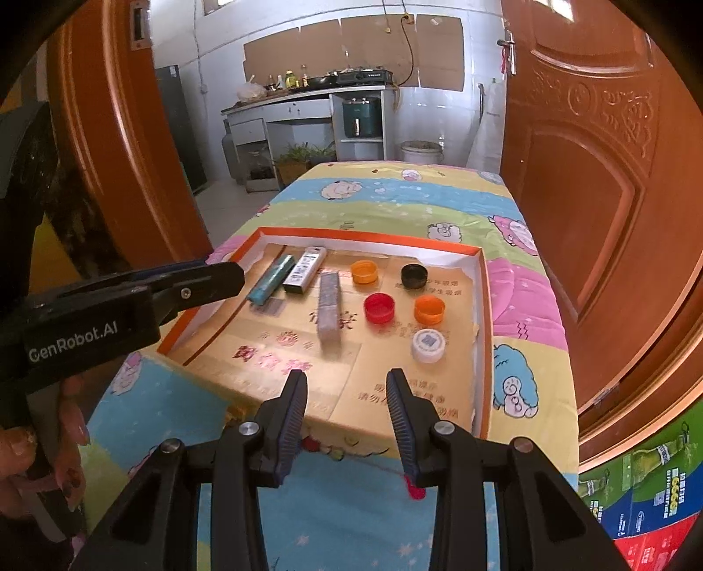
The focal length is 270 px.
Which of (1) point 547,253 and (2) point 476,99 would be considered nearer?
(1) point 547,253

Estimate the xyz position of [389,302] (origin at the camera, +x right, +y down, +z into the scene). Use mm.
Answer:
(40, -4, 264)

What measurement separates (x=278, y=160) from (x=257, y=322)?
1.924 metres

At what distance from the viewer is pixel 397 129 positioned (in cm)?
163.7

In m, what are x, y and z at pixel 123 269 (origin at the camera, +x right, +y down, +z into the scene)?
(-0.307, -0.051, 0.269)

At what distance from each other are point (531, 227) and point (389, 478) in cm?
87.1

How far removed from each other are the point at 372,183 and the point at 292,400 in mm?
522

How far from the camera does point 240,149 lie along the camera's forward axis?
175.1 centimetres

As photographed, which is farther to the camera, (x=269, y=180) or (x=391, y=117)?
(x=269, y=180)

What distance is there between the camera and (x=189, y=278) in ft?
0.355

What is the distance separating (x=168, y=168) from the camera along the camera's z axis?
0.926 ft

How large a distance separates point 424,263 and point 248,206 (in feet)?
6.134

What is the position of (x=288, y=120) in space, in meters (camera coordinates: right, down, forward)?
(-0.420, -1.287, 1.500)

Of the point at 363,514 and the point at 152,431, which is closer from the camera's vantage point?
the point at 363,514

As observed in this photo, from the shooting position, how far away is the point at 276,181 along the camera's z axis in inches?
74.02

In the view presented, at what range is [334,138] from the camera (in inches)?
61.37

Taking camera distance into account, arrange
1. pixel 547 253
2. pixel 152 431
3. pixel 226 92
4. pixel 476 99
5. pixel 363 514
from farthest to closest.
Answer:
pixel 226 92, pixel 476 99, pixel 547 253, pixel 152 431, pixel 363 514

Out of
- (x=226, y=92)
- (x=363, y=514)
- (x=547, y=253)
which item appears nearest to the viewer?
(x=363, y=514)

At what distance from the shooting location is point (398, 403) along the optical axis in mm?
97

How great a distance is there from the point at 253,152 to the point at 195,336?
2076 millimetres

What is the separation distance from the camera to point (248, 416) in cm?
20.2

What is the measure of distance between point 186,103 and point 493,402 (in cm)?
322.2

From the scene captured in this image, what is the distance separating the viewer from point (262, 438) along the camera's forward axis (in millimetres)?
74
